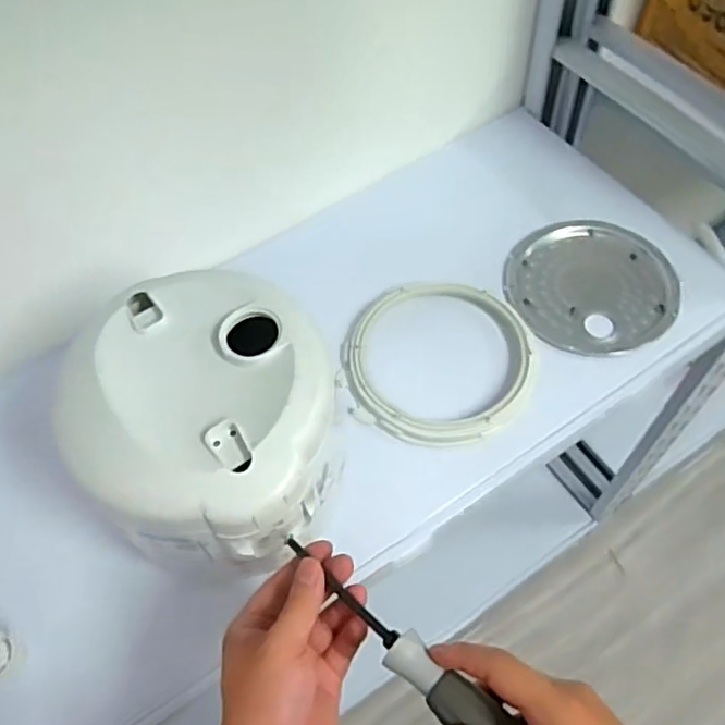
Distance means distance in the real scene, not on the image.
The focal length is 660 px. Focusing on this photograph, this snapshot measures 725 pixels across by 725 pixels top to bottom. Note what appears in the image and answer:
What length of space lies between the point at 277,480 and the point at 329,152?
600 mm

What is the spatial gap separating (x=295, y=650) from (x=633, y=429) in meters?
1.186

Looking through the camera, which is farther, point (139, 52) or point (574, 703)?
point (139, 52)

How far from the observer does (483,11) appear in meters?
0.814

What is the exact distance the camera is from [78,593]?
0.625m

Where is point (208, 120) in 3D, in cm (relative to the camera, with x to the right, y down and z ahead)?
(-19.9, -31.3, 85.6)

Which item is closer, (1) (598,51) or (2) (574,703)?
(2) (574,703)

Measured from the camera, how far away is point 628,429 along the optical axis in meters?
1.425

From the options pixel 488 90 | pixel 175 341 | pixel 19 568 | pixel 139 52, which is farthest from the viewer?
pixel 488 90

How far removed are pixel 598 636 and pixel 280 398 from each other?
1316 mm

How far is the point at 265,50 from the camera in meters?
0.832

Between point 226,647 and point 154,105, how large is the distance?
0.669m

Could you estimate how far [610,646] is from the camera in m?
1.476

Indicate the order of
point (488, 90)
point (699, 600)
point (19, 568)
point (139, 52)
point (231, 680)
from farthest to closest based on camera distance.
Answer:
point (699, 600) > point (488, 90) > point (139, 52) > point (19, 568) > point (231, 680)

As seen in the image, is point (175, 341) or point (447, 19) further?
point (447, 19)

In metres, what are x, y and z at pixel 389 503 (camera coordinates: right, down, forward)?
(0.027, 0.141, 0.660)

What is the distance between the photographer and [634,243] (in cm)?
78.4

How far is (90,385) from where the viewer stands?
46.6cm

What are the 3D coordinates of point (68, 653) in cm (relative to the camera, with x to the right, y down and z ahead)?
(-26.8, 26.5, 60.3)

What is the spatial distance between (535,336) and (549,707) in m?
0.423

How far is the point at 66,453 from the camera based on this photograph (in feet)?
1.488

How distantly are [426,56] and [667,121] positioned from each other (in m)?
0.310

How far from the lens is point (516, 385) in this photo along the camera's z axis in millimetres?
680
